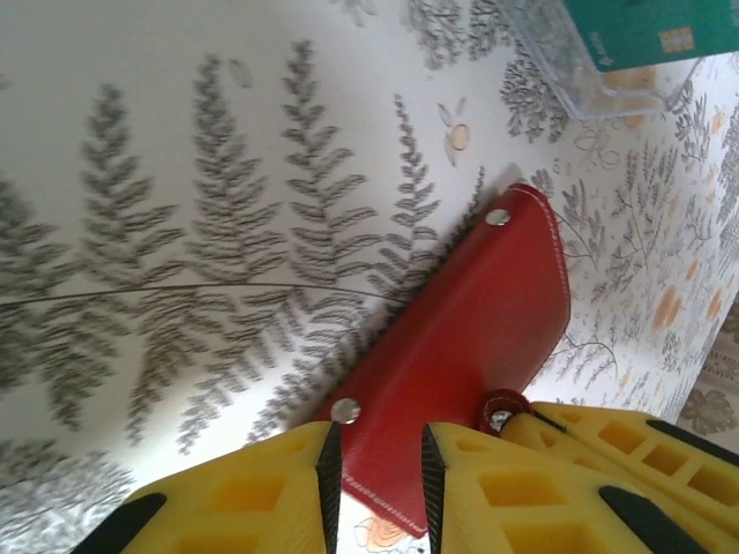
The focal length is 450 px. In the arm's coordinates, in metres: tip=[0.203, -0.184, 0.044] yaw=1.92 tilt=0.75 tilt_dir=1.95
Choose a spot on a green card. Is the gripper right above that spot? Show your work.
Green card: at (647, 29)
Going straight down, the gripper lands at: (293, 372)
Gap right in the picture ≈ 0.120 m
Gap up in the picture ≈ 0.082 m
Picture right, in the arm's axes = (cos(yaw), sin(yaw)) = (cos(1.92), sin(1.92)) = (-0.342, 0.940)
Picture up, in the arm's axes = (-sin(yaw), cos(yaw)) = (-0.940, -0.342)
Move = gap right × picture right + gap up × picture up = 0.120 × (-0.342, 0.940) + 0.082 × (-0.940, -0.342) = (-0.118, 0.085) m
Target = tip + move = (0.203, -0.184) + (-0.118, 0.085) = (0.085, -0.099) m
Distance to move = √((-0.118)² + 0.085²) = 0.145 m
Lined up (within 0.02 m)? 0.145 ≥ 0.02, so no
